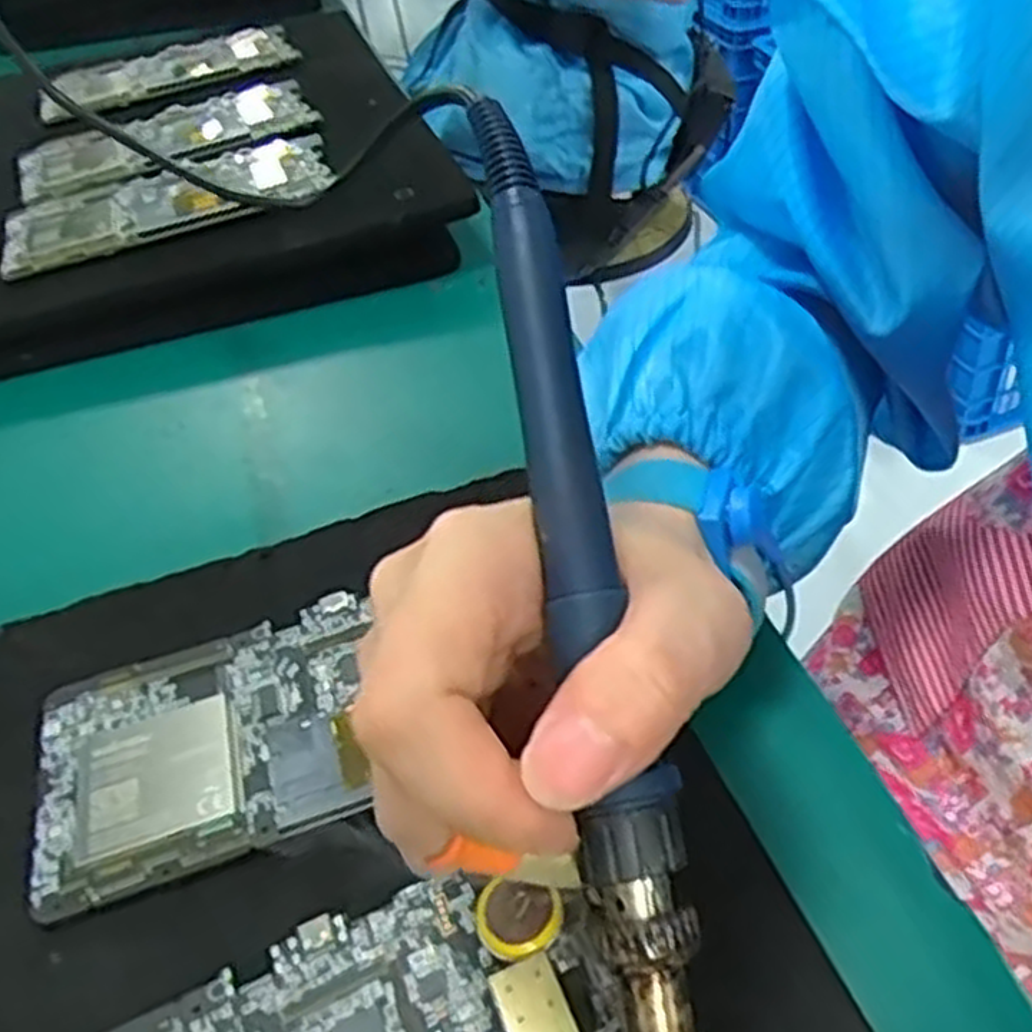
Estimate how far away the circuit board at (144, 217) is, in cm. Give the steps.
Opposite edges: (1, 251), (322, 161)
Actual size ≈ 16.4 cm
Size in the image = √((322 - 1)² + (251 - 161)²) = 333 px
Focal length ≈ 990 px
Depth = focal length · actual size / size in the image = 990 · 16.4 / 333 = 48.8 cm
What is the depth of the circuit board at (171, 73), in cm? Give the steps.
Opposite edges: (39, 107), (296, 48)
Actual size ≈ 16.7 cm
Size in the image = √((296 - 39)² + (107 - 48)²) = 264 px
Depth = focal length · actual size / size in the image = 990 · 16.7 / 264 = 62.6 cm
